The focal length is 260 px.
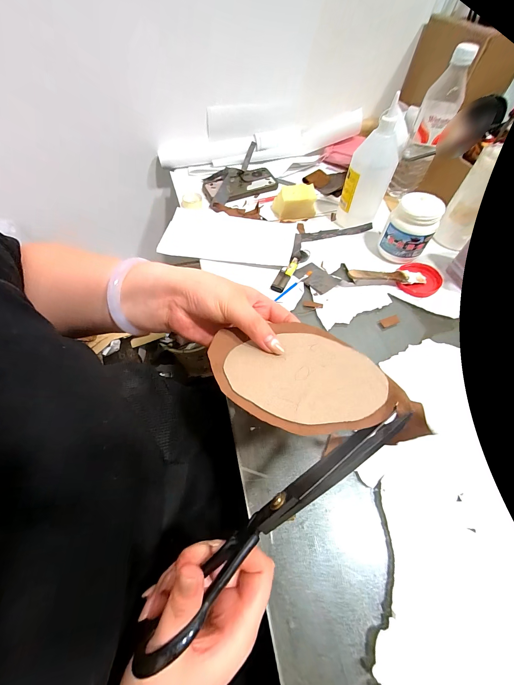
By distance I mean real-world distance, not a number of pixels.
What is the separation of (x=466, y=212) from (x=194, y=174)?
0.568 m

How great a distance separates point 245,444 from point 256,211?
44.9cm

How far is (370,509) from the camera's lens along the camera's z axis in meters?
0.283

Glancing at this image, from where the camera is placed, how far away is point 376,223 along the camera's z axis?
0.522m

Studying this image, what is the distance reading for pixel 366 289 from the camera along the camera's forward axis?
0.442 meters

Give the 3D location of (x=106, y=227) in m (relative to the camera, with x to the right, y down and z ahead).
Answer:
(-0.492, -0.376, 0.854)

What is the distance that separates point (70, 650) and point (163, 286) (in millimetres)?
290

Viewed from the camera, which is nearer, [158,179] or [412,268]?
[412,268]

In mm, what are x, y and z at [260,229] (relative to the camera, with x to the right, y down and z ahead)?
(6, -232, 538)

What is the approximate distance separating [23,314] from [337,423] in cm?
25.6

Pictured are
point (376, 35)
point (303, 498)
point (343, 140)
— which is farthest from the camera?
point (343, 140)

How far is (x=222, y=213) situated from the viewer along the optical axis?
553 millimetres

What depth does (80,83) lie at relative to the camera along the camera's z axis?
0.509 meters

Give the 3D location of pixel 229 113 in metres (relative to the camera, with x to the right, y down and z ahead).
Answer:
(-0.068, -0.568, 0.650)

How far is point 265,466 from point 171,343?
710mm

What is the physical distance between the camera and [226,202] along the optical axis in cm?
56.8

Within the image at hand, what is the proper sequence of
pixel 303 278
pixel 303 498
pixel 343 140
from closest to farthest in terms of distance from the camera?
pixel 303 498 < pixel 303 278 < pixel 343 140

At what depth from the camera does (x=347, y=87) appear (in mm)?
639

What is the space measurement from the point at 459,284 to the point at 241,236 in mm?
418

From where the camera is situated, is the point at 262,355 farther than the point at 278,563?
No

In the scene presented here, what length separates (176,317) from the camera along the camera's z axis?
0.844 feet

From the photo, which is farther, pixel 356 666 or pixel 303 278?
pixel 303 278

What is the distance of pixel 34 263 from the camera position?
0.297 meters
